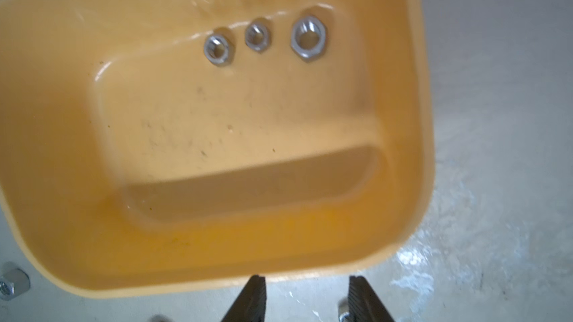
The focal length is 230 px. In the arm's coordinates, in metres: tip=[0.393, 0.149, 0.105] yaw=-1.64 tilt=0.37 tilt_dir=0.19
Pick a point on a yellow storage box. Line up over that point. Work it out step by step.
Yellow storage box: pixel (42, 137)
Spot straight below the gripper: (314, 250)
Error right in the picture: about -0.188 m
Error up in the picture: about 0.059 m
Picture right, in the arm's axes = (cos(yaw), sin(yaw)) = (cos(-1.64), sin(-1.64)) = (-0.069, -0.998)
Picture up, in the arm's axes = (-sin(yaw), cos(yaw)) = (0.998, -0.069)
Move = error right * picture right + error up * picture up = -0.188 * (-0.069, -0.998) + 0.059 * (0.998, -0.069) = (0.072, 0.184) m
Target = tip + move = (0.393, 0.149) + (0.072, 0.184) = (0.465, 0.333) m
Length of the move = sqrt(0.072^2 + 0.184^2) = 0.198 m
Lined up to begin with (within 0.02 m)? 0.198 >= 0.02, so no
